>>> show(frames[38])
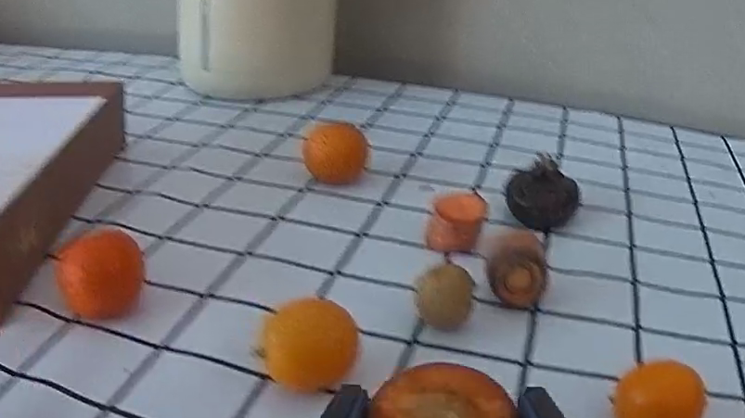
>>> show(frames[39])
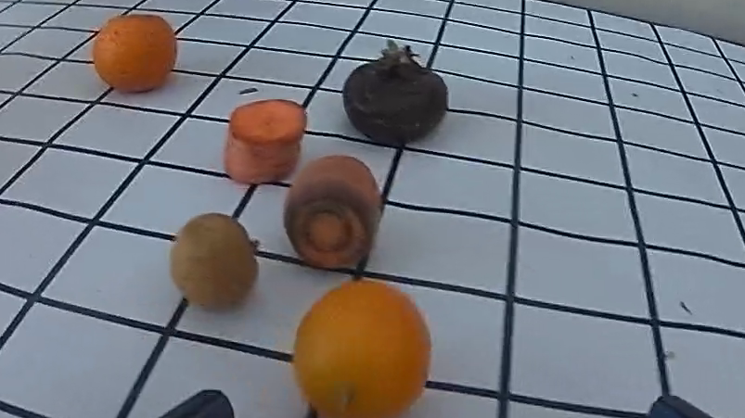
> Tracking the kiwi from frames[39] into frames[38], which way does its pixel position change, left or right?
right
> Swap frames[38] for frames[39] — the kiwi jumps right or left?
left
